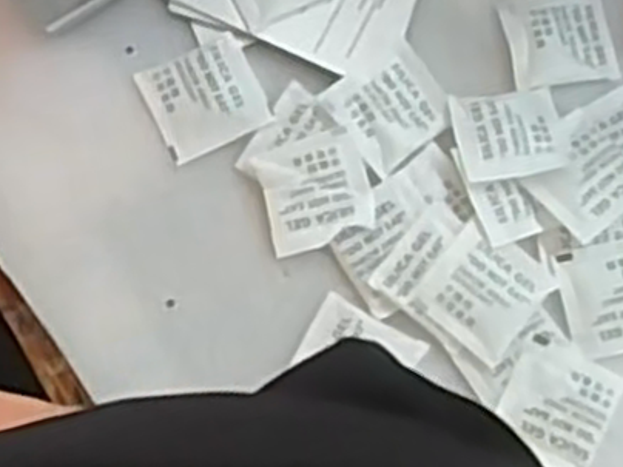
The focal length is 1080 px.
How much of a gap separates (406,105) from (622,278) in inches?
4.05

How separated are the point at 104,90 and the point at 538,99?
0.545 feet

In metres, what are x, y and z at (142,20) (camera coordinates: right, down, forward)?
(-0.065, -0.082, 0.416)

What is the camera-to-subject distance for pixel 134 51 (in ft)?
1.358

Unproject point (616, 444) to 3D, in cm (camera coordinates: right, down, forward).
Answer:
(11.0, 7.6, 38.7)

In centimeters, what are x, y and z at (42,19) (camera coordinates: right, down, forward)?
(-9.9, -7.9, 39.9)

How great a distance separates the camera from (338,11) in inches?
16.37

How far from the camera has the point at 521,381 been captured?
1.270 ft

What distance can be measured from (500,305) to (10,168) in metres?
0.189

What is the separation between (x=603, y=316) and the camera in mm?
394

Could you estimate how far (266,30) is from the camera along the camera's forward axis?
411mm

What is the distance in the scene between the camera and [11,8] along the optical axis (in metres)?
0.418

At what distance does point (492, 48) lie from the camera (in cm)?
41.9

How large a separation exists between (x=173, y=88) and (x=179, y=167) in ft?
0.098

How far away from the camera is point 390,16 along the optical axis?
1.360ft

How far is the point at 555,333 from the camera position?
1.279ft

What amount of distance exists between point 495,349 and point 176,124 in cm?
14.4

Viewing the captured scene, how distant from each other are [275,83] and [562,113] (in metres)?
0.111
